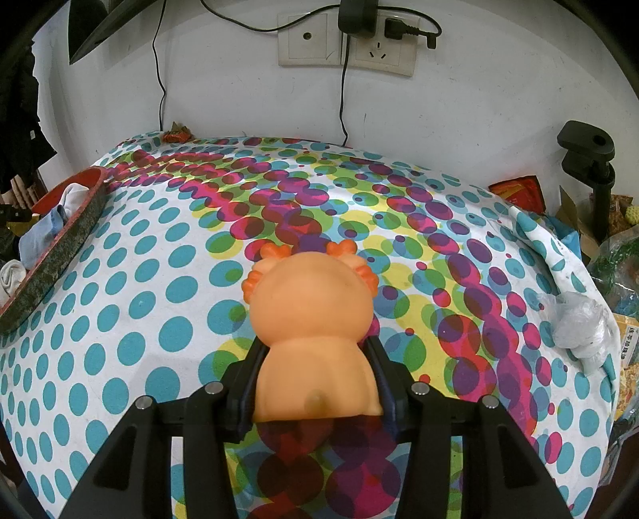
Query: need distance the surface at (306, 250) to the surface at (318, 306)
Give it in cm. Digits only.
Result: 9.3
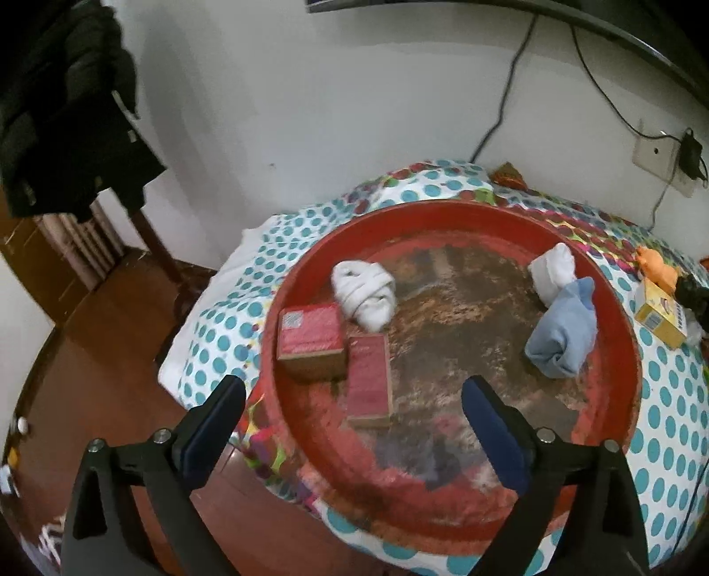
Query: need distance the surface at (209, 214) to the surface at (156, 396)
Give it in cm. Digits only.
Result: 79.1
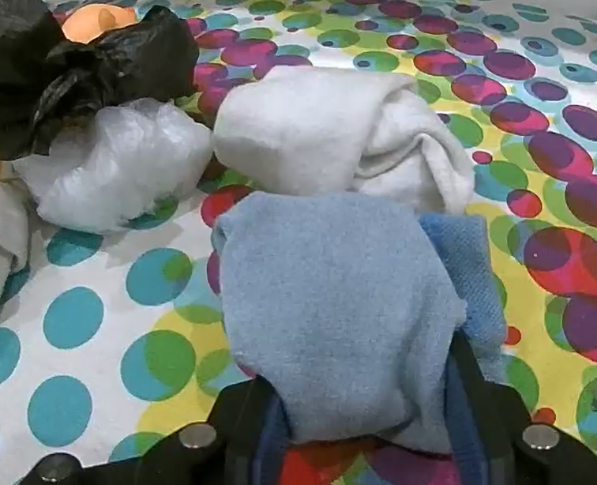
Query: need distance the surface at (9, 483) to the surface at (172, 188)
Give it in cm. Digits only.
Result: 12.1
